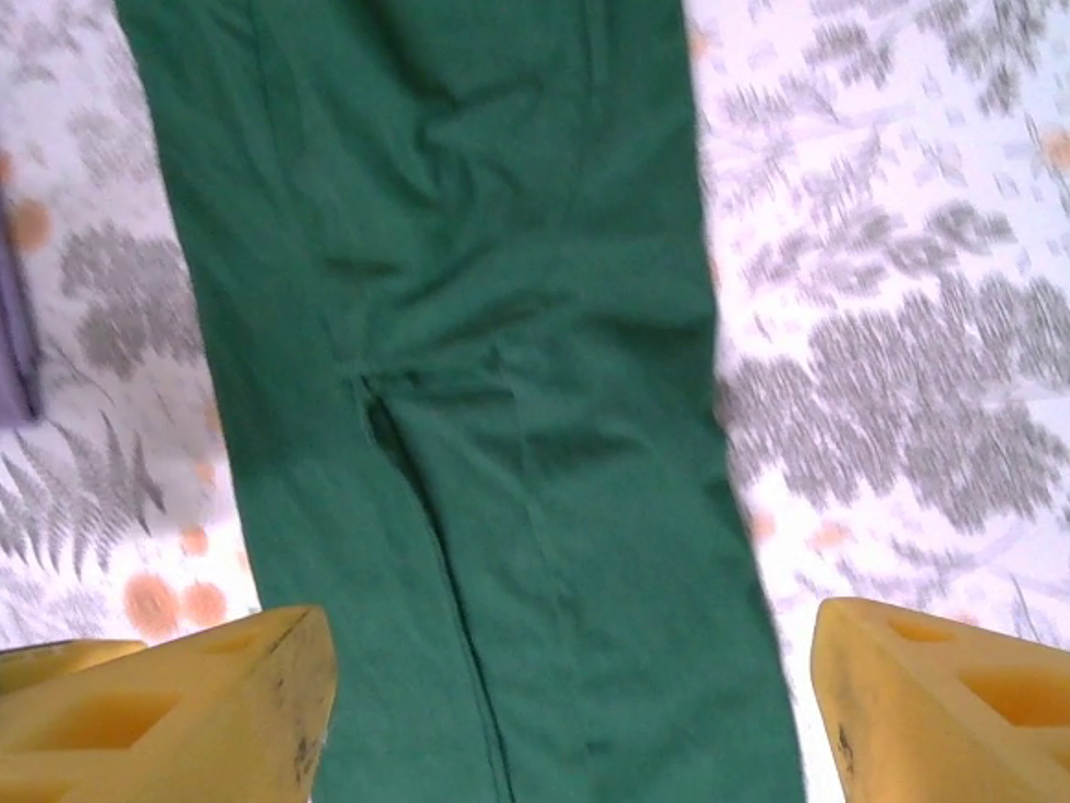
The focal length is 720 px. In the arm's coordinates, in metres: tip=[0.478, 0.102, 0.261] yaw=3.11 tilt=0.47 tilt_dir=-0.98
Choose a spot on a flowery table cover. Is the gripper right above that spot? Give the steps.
Flowery table cover: pixel (923, 89)
Going straight down, the gripper lands at: (715, 404)
Offset right in the image ≈ 0.085 m
Offset up in the image ≈ 0.131 m
Image right, in the arm's axes = (cos(yaw), sin(yaw)) = (cos(3.11), sin(3.11)) = (-1.000, 0.032)
Image up, in the arm's axes = (-sin(yaw), cos(yaw)) = (-0.032, -1.000)
Move = offset right × image right + offset up × image up = 0.085 × (-1.000, 0.032) + 0.131 × (-0.032, -1.000) = (-0.089, -0.128) m
Target = tip + move = (0.478, 0.102) + (-0.089, -0.128) = (0.389, -0.026) m
Distance to move = √((-0.089)² + (-0.128)²) = 0.156 m
Lined up (within 0.02 m)? 0.156 ≥ 0.02, so no
